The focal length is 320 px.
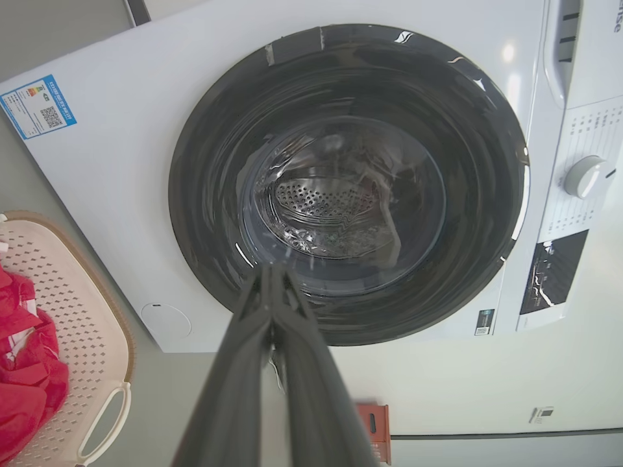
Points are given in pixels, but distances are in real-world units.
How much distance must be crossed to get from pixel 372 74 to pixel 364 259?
301 millimetres

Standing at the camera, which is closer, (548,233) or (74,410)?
(74,410)

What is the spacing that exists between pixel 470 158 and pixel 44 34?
1.993ft

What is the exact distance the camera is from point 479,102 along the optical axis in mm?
406

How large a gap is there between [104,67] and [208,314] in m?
0.466

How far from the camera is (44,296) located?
444 mm

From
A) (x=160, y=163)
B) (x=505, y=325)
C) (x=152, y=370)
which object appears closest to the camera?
(x=160, y=163)

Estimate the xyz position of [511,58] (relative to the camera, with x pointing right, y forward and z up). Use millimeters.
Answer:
(229, 397, 202)

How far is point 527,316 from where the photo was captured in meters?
0.624

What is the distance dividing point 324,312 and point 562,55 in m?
0.483

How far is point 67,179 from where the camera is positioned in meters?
0.491

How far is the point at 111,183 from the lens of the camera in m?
0.493

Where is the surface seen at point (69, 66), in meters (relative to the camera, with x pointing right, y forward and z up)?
(-0.328, 0.407, 0.229)

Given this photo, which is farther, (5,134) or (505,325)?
(505,325)

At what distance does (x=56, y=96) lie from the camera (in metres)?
0.425

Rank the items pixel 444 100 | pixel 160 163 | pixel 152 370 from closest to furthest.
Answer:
1. pixel 444 100
2. pixel 160 163
3. pixel 152 370

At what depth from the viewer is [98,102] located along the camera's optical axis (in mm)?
430

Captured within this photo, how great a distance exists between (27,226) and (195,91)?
0.277 m

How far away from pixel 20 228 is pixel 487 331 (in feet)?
2.556

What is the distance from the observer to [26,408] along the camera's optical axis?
362mm

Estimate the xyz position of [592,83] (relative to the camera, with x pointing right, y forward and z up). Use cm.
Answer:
(33.4, 41.2, 17.8)

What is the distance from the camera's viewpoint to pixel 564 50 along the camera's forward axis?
1.296ft

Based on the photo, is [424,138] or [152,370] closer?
[424,138]
